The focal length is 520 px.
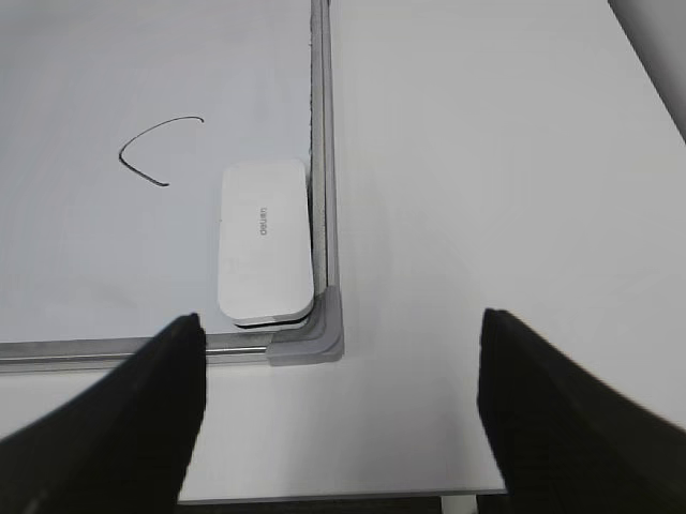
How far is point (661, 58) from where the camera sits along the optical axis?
18.59 inches

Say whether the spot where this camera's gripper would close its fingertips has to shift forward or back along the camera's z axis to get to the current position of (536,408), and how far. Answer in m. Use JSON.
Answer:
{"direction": "back", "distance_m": 0.032}

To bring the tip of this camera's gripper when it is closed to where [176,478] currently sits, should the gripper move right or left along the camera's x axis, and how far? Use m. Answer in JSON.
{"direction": "left", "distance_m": 0.032}

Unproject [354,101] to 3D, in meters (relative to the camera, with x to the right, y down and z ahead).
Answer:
(0.008, -0.117, 0.451)

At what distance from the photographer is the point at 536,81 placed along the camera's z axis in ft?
1.496

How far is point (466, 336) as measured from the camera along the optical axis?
321 millimetres

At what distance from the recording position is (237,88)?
0.463 metres

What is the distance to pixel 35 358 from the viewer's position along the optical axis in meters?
0.314

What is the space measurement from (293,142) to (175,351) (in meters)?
0.333

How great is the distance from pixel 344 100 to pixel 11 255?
27.8 centimetres

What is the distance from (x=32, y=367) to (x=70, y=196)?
0.450 ft

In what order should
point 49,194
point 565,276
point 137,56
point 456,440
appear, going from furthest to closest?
point 137,56 > point 49,194 > point 565,276 > point 456,440

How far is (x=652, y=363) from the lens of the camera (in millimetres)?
307

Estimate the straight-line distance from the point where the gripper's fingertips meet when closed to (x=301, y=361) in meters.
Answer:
0.196

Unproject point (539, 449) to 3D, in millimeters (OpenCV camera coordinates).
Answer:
(32, 35, 89)

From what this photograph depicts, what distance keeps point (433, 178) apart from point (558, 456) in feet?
1.074

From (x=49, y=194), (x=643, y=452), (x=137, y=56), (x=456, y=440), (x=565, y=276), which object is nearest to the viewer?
(x=643, y=452)

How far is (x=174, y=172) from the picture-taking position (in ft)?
1.332

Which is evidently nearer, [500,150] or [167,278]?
[167,278]

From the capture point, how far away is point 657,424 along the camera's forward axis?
75 mm

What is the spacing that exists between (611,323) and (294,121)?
0.276 metres

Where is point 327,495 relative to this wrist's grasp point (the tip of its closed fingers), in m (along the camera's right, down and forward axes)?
(-0.008, 0.107, 0.152)

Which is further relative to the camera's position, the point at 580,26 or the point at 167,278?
the point at 580,26

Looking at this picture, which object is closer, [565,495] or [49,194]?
[565,495]

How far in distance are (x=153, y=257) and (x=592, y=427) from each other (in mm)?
331

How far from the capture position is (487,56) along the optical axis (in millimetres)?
478

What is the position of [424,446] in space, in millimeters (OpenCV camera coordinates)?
(43, 112, 285)
